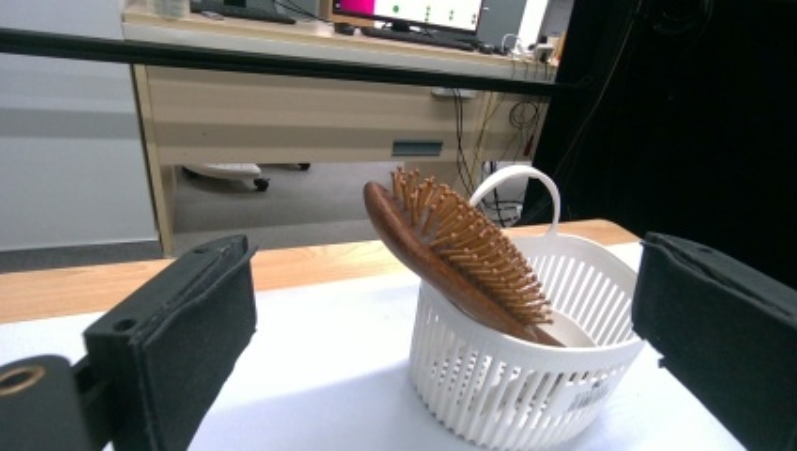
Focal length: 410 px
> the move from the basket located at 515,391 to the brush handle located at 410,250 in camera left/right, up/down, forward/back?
Left: 6.2 centimetres, up: 8.4 centimetres, back: 5.2 centimetres
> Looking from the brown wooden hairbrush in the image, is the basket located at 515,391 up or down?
Down
